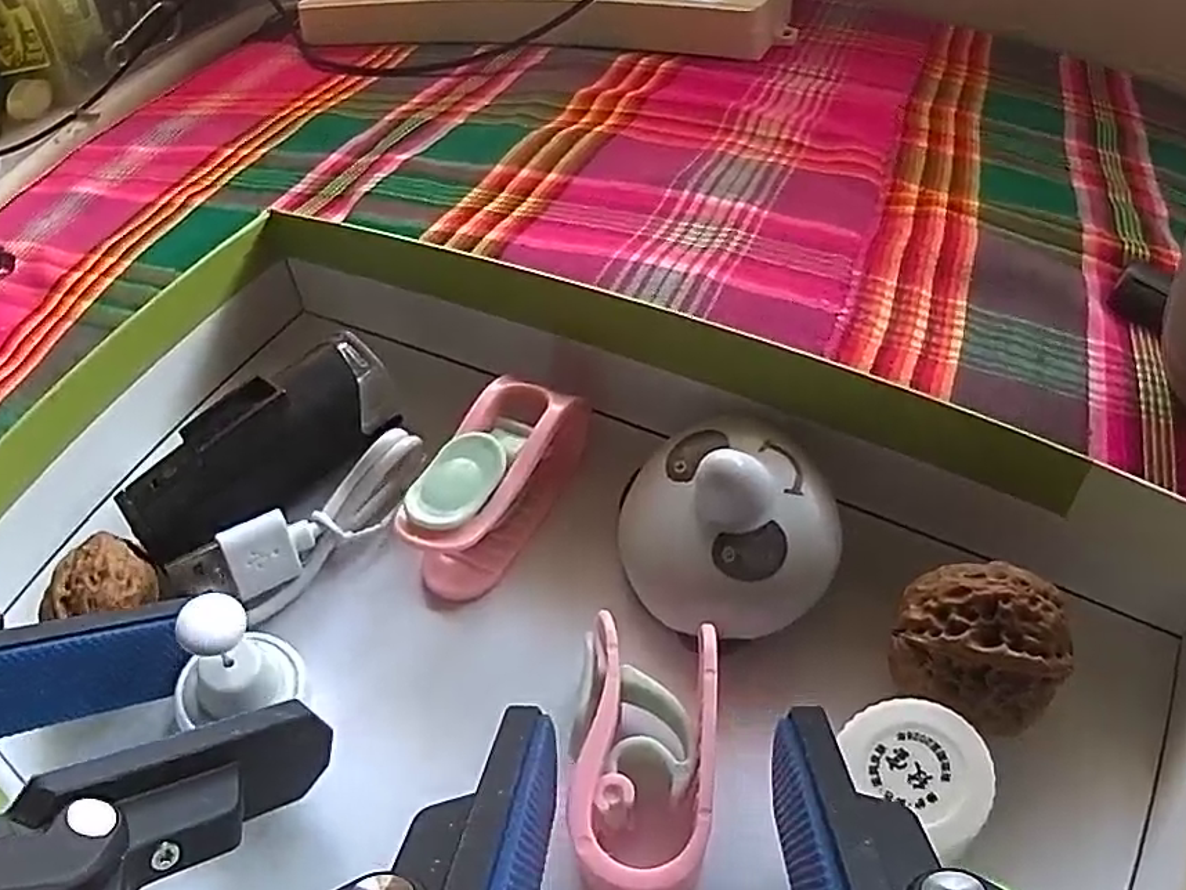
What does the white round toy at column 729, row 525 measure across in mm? 39
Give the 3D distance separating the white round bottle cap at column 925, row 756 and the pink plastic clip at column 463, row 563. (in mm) 94
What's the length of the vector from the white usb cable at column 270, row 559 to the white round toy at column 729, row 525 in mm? 88
